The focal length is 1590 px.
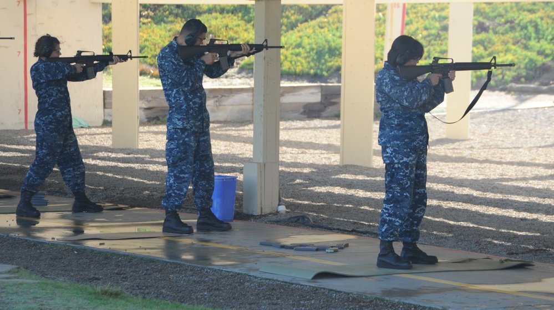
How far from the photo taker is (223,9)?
183 ft

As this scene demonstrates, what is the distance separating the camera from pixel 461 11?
34.4 m

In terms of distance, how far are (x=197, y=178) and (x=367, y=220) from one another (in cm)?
296

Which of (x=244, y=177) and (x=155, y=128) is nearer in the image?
(x=244, y=177)

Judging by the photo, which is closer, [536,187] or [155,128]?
[536,187]

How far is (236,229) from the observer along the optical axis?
52.2 ft

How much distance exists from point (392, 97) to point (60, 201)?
8090 mm

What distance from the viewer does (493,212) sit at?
19.2 meters

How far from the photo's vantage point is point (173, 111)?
14.8 metres

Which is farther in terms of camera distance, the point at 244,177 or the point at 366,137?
the point at 366,137

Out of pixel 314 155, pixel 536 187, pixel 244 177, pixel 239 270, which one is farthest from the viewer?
pixel 314 155

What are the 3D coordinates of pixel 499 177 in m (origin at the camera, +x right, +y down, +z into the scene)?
(3.62, 0.36, 25.87)

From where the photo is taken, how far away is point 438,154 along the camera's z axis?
3173 centimetres

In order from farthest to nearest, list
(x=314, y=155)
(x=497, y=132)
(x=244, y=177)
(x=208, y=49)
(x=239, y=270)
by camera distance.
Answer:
(x=497, y=132), (x=314, y=155), (x=244, y=177), (x=208, y=49), (x=239, y=270)

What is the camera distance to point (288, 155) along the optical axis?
30.8 meters

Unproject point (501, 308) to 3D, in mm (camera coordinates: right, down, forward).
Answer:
(1375, 937, 9742)

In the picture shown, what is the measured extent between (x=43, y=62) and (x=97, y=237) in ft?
8.92

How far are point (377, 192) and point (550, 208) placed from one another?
2.97 m

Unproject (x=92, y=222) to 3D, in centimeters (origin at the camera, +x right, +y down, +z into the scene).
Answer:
(-188, 69, 1619)

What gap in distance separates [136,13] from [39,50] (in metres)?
14.0

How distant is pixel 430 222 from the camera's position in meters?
17.6

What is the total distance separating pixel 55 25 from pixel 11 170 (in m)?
13.0

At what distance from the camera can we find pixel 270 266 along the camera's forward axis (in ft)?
39.1
